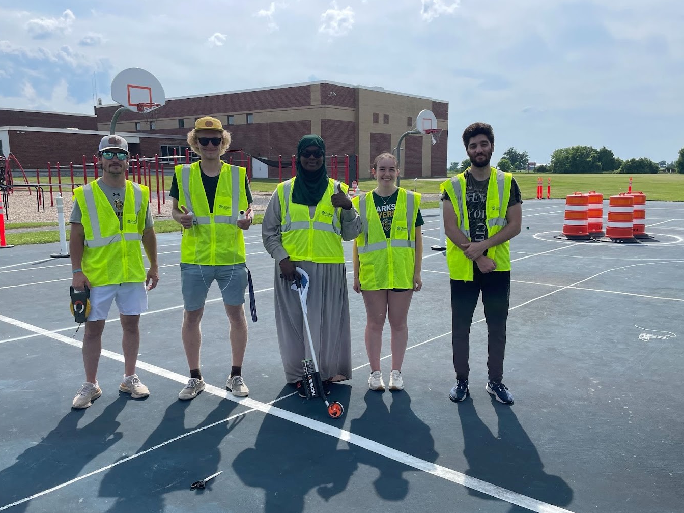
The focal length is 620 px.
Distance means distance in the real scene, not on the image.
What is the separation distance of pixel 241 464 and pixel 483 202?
2.75 meters

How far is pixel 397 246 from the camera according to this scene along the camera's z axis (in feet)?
17.1

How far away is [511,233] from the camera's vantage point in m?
4.96

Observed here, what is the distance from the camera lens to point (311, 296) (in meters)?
5.10

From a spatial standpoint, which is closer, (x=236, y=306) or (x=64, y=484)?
(x=64, y=484)

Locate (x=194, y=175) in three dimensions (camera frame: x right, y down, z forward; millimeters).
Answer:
(-1188, -648, 5039)

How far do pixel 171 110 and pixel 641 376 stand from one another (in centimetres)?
6432

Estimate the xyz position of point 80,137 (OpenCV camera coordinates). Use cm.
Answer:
(-2329, -1059, 5610)

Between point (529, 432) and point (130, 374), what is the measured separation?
3216mm

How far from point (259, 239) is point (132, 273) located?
37.1ft

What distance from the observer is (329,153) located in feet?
192

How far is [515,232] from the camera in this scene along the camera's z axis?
16.5 feet

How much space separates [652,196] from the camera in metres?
38.1

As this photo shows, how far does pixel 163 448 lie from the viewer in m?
4.18

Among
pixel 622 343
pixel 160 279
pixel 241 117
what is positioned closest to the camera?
pixel 622 343

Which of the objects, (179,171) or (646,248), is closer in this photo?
(179,171)

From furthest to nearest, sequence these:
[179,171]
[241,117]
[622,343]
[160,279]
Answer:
[241,117] → [160,279] → [622,343] → [179,171]

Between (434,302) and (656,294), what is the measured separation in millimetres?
3281

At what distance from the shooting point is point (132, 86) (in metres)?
21.6

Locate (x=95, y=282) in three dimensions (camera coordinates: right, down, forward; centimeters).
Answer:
(-195, 21, 497)

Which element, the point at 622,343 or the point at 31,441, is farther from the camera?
the point at 622,343

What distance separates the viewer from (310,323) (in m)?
5.13

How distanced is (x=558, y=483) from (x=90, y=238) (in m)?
3.81
